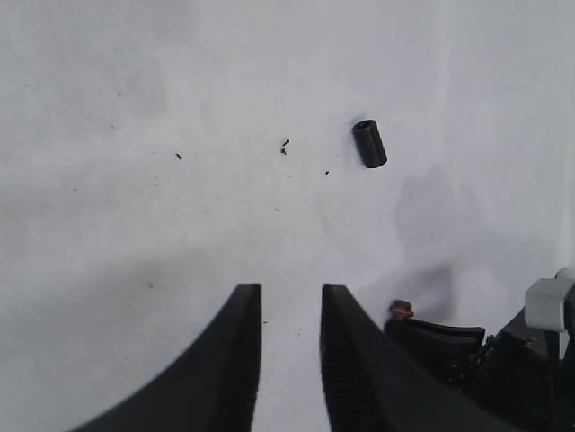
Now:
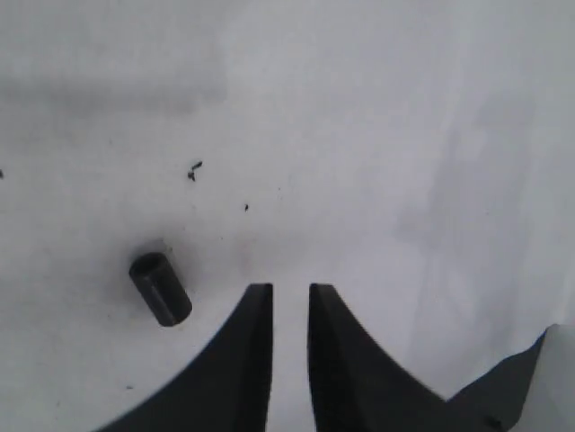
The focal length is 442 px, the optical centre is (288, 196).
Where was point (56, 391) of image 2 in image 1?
hidden
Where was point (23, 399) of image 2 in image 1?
hidden
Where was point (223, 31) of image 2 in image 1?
[285, 56]
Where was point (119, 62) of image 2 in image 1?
[231, 89]
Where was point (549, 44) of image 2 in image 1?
[500, 24]
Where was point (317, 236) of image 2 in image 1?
[371, 200]
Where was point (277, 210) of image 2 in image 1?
[340, 182]
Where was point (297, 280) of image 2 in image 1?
[364, 237]
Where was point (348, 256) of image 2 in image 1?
[395, 214]
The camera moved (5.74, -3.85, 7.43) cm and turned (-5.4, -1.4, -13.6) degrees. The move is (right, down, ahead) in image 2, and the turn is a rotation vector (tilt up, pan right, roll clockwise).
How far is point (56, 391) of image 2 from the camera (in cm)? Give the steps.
Match in image 1: hidden, so can't triangulate
Estimated depth ≈ 20.3 cm
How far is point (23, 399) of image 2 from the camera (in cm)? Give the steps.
Match in image 1: hidden, so can't triangulate
Estimated depth ≈ 19.5 cm
